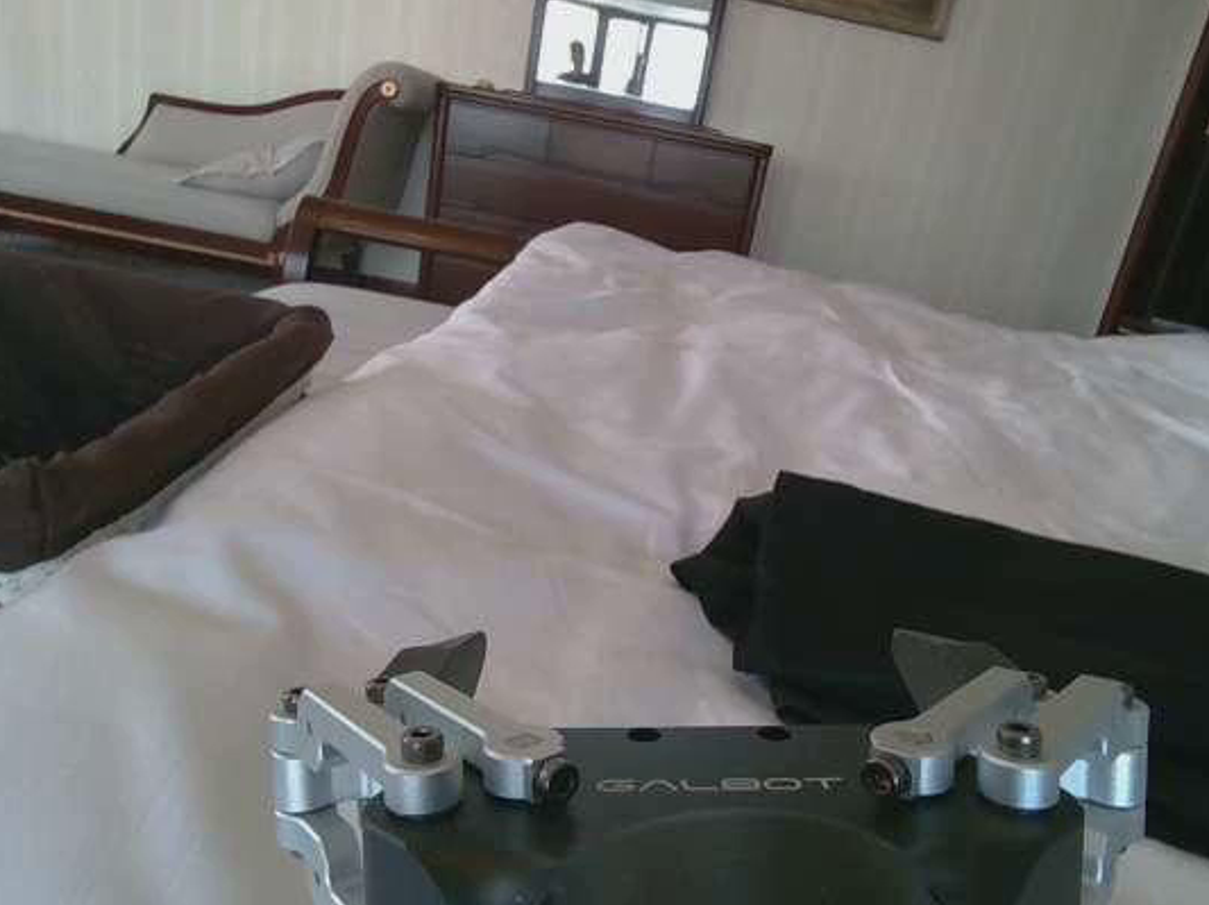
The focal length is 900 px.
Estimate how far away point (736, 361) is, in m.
0.828
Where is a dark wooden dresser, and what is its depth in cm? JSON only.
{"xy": [527, 166], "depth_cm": 307.6}
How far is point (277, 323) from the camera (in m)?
0.555
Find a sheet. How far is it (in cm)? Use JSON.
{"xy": [506, 479], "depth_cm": 44.0}
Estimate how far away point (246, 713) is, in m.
0.242
